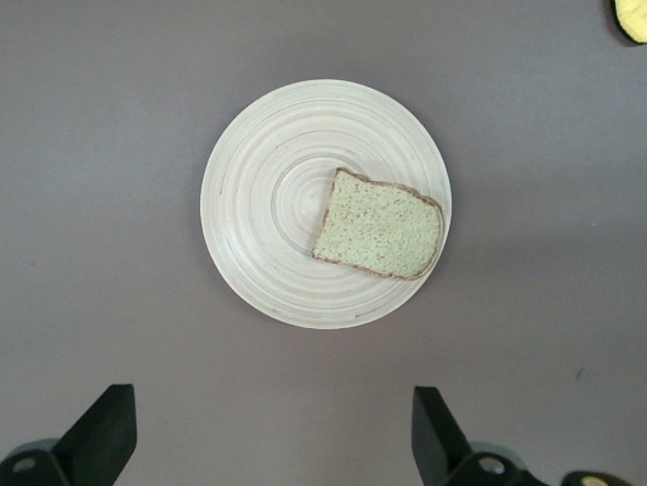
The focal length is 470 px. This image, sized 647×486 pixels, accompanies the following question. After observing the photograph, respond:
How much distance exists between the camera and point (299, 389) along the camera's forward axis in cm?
64.6

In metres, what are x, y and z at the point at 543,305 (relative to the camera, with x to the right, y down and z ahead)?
(0.288, 0.082, 0.629)

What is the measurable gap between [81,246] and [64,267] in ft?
0.128

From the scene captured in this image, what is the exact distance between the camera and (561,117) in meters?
0.590

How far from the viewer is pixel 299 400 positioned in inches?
25.51

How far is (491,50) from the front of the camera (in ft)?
1.893

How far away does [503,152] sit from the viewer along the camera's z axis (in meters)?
0.598

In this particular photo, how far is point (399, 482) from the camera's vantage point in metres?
0.668

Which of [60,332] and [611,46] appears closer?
[611,46]

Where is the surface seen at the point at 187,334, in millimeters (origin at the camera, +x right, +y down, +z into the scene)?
(-185, 124, 631)

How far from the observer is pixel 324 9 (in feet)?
1.862

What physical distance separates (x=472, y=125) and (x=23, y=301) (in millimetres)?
636

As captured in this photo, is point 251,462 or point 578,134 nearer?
point 578,134

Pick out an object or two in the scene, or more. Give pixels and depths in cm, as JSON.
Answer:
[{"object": "light wooden plate", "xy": [264, 205], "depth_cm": 59.4}]

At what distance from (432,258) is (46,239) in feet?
1.636

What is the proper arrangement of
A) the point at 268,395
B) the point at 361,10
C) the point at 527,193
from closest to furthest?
the point at 361,10 < the point at 527,193 < the point at 268,395

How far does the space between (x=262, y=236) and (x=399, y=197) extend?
178 millimetres

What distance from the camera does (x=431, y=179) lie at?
56.4cm
